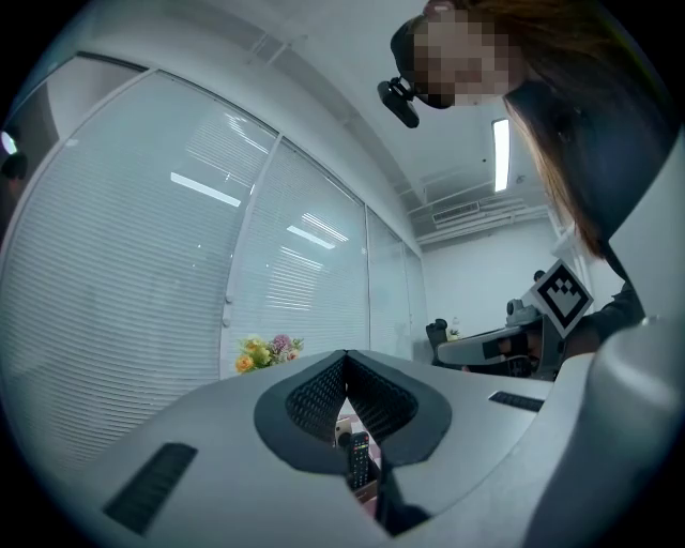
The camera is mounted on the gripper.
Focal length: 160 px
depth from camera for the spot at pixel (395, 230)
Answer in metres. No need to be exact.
2.25 m
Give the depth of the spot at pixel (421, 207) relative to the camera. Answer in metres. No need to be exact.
2.87 m
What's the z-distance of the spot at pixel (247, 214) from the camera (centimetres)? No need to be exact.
70 cm
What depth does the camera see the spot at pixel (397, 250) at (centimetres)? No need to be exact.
219 cm
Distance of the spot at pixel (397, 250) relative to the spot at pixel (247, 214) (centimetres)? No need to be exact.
193 cm
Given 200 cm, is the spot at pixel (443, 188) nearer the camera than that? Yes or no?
no
